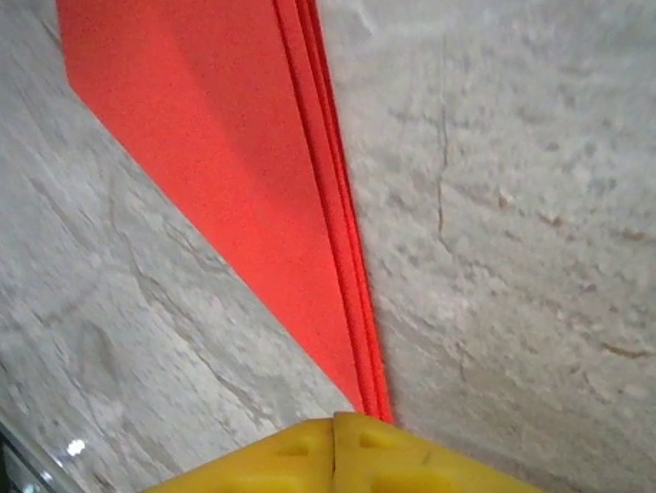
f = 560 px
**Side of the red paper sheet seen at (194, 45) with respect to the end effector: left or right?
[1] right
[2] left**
[2]

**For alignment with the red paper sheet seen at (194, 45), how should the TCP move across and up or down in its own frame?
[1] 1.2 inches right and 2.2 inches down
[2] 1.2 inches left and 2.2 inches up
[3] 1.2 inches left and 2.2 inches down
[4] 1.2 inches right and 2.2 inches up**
[2]

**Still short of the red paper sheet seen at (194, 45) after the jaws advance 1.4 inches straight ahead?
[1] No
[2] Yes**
[2]

